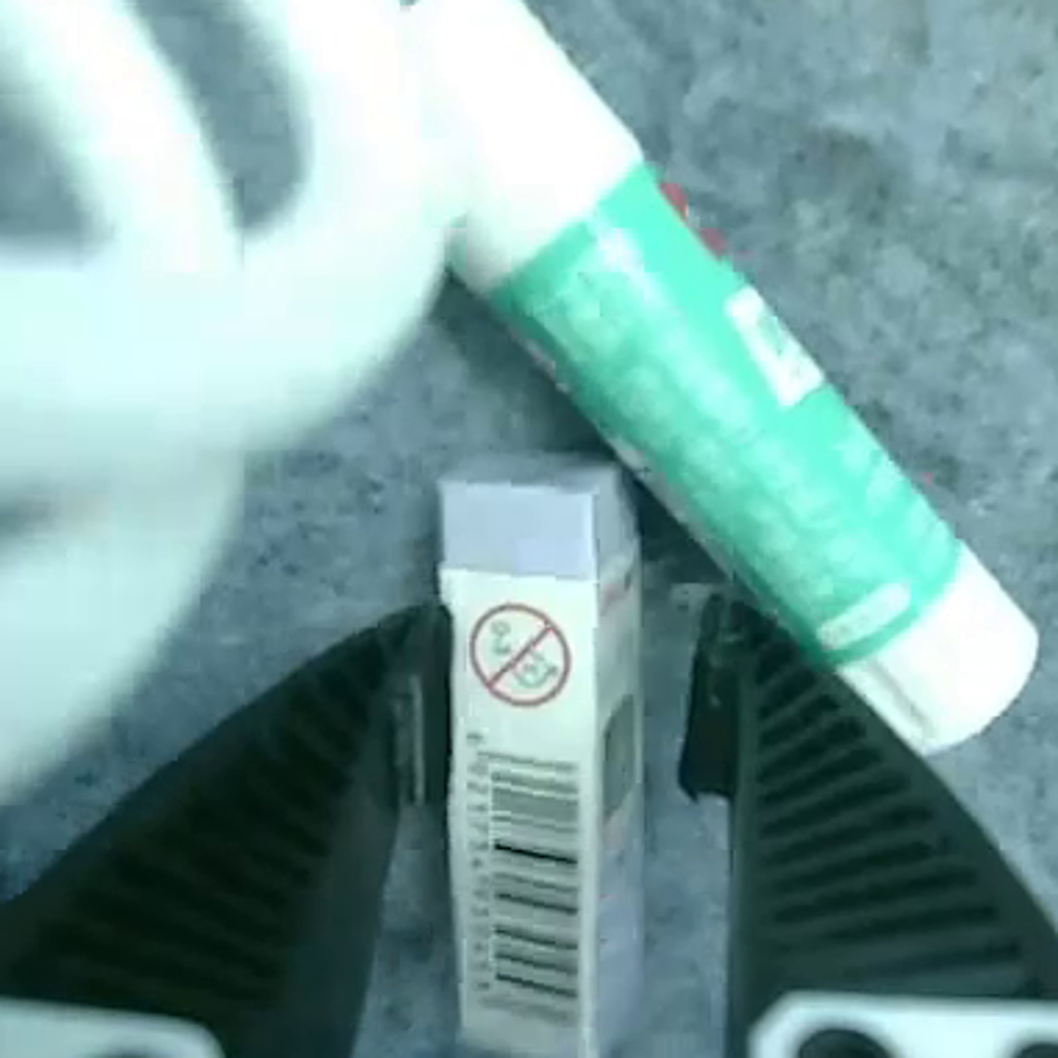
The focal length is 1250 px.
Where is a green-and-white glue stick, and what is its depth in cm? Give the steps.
Location: (642, 323)
Edge pixels: (417, 49), (979, 730)
Size in the image = √((979 − 417)² + (730 − 49)²) = 883 px
True size ≈ 8.0 cm
Depth = focal length × true size ÷ size in the image = 1250 × 8.0 ÷ 883 = 11.3 cm
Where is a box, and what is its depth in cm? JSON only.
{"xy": [540, 578], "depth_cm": 11.6}
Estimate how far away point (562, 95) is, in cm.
10.6
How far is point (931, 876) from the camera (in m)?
0.090
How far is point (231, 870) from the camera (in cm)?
8.9
